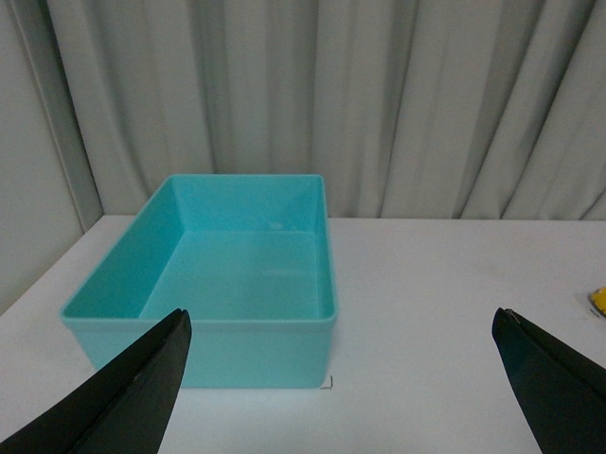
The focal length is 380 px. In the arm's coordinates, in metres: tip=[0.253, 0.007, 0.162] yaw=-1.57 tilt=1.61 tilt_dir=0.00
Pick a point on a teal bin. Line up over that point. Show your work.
Teal bin: at (259, 281)
Going straight down, the gripper lands: below the picture
Offset right in the picture: about -0.060 m
Offset up in the picture: about 0.355 m
Picture right, in the arm's axes = (cos(yaw), sin(yaw)) = (cos(-1.57), sin(-1.57)) = (0.001, -1.000)
Picture up, in the arm's axes = (-sin(yaw), cos(yaw)) = (1.000, 0.001)
Move = offset right * picture right + offset up * picture up = -0.060 * (0.001, -1.000) + 0.355 * (1.000, 0.001) = (0.355, 0.060) m
Target = tip + move = (0.253, 0.007) + (0.355, 0.060) = (0.608, 0.067) m
Distance to move = sqrt(0.355^2 + 0.060^2) = 0.360 m
Lined up before the move (within 0.02 m)? 0.360 >= 0.02, so no
